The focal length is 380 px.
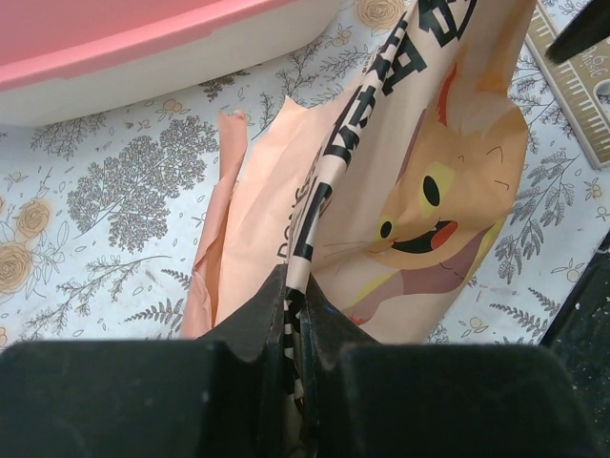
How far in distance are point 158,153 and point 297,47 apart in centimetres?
14.1

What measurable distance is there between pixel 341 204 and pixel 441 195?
1.90 inches

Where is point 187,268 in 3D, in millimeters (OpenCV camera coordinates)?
(-80, 26, 272)

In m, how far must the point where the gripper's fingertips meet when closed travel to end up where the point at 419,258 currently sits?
0.060

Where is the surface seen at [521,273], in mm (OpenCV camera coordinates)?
(151, 28, 250)

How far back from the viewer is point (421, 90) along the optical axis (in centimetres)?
12.8

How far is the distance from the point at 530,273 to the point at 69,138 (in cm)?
36.9

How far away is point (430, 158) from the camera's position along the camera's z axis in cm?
15.1

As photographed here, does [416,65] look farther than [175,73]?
No

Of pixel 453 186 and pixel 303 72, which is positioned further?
pixel 303 72

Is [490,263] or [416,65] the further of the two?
[490,263]

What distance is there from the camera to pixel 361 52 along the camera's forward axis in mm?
306

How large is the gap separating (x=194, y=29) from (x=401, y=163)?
0.552ft

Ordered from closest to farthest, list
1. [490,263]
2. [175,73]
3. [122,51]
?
[122,51], [490,263], [175,73]

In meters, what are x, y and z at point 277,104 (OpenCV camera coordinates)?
(-0.016, -0.103, 0.300)

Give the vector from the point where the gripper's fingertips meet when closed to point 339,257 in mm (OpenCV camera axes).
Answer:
(18, -8, -1)

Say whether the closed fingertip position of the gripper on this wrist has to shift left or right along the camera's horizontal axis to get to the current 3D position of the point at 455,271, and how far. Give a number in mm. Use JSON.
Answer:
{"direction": "right", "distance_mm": 76}

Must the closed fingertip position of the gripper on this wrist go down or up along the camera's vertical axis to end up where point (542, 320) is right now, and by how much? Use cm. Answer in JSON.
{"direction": "down", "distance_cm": 3.9}

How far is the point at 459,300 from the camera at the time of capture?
9.81 inches

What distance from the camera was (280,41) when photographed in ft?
0.913

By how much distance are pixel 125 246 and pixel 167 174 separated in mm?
64

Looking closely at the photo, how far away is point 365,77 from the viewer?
0.369 feet

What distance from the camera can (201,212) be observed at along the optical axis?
0.282 meters

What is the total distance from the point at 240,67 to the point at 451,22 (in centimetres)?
21.0

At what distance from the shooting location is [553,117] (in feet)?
0.906

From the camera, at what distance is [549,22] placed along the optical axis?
28.6cm

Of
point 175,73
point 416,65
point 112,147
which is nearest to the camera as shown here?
point 416,65
